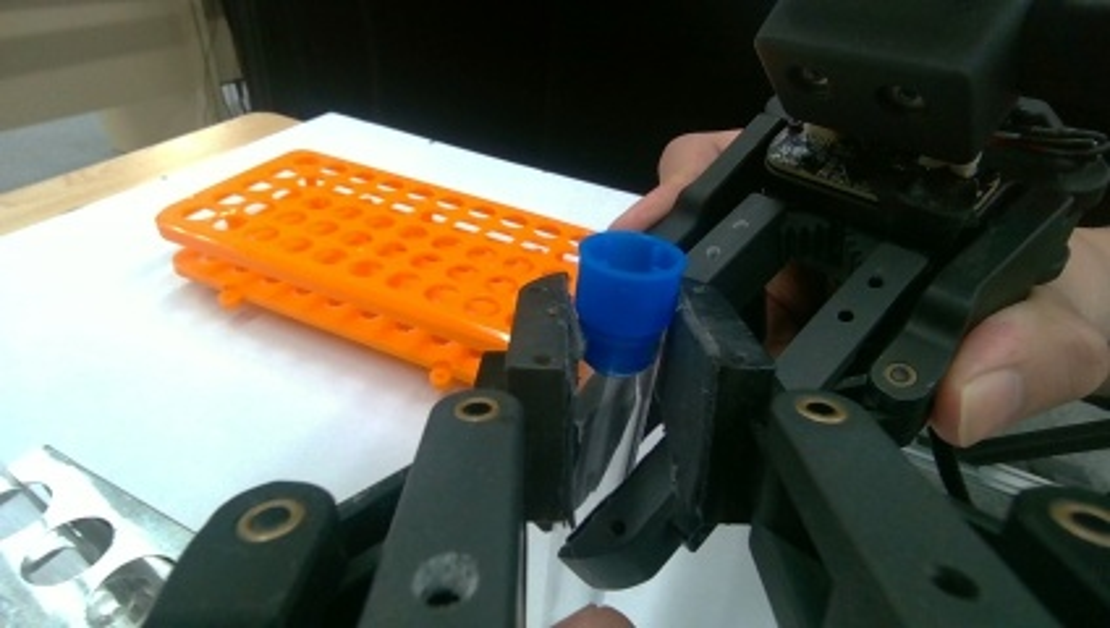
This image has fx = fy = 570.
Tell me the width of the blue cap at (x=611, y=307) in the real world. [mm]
16
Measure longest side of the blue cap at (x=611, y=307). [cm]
2.4
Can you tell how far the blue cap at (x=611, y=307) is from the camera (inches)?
3.6
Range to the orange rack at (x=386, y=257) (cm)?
30.5
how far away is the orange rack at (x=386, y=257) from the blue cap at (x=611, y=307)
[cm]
23.8
